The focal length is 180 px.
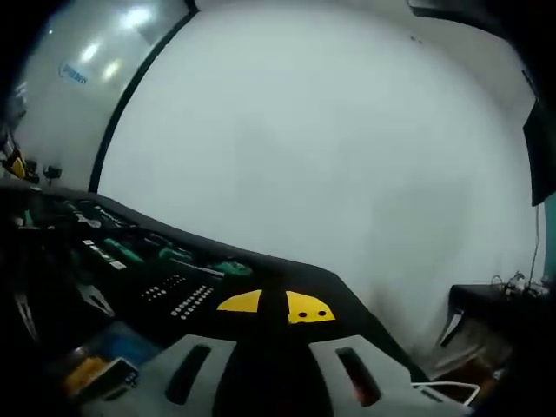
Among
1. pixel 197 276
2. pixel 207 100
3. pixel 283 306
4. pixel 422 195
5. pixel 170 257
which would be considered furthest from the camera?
pixel 207 100

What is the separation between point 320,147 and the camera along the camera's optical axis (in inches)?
23.96

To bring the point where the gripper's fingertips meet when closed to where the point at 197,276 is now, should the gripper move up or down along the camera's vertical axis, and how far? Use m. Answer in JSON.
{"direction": "down", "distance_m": 0.037}

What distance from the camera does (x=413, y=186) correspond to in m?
0.571

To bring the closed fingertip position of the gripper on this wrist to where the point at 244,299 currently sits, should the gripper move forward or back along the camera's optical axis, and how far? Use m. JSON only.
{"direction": "back", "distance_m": 0.034}

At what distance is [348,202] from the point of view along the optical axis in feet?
1.940

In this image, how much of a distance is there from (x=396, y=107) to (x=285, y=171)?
1.953 ft

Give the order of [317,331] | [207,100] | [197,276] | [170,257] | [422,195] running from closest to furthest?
[317,331] → [197,276] → [170,257] → [422,195] → [207,100]

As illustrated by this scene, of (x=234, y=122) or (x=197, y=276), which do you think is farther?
(x=234, y=122)

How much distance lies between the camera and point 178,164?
2.108 ft

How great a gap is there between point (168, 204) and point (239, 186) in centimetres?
30.5

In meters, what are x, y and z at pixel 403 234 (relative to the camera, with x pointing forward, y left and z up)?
(0.567, -0.480, -0.102)

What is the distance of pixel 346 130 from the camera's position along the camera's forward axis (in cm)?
60.4

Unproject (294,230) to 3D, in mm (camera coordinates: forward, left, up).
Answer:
(600, -62, -75)

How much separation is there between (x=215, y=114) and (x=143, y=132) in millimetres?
398

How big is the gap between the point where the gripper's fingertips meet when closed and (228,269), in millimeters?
176

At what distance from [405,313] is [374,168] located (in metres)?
0.621

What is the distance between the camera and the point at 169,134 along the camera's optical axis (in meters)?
0.655

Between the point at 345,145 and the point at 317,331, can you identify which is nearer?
the point at 317,331

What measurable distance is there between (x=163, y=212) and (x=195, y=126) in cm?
37.0

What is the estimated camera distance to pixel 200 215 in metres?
0.625

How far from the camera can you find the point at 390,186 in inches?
22.87

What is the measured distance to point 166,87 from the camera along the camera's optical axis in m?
0.678

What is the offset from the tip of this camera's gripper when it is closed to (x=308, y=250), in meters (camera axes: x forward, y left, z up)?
(0.465, -0.098, -0.087)

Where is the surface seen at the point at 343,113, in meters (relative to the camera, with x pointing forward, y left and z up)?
(0.608, -0.260, 0.365)

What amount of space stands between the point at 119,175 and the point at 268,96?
31.72 inches

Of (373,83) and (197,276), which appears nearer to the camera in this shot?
(197,276)
